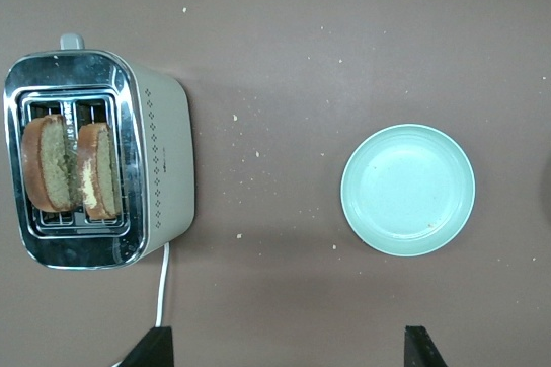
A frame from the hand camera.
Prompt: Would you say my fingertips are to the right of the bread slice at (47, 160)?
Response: Yes.

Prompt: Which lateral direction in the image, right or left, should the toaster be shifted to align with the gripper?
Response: Right.

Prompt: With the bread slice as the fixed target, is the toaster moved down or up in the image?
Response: Down.

